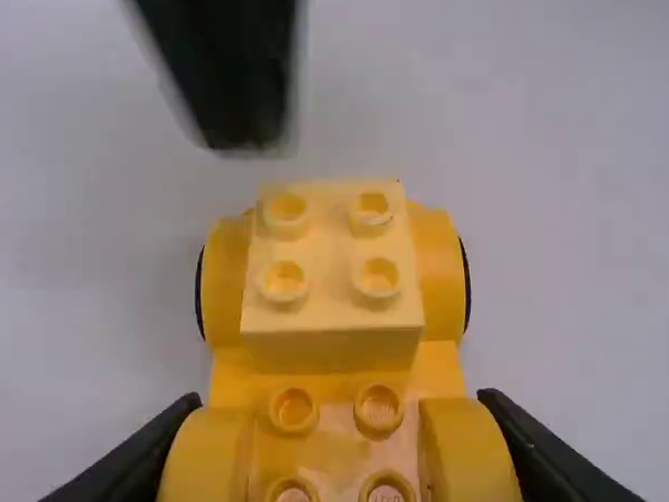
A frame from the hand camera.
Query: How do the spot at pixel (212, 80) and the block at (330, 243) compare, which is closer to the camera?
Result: The spot at pixel (212, 80) is the nearer one.
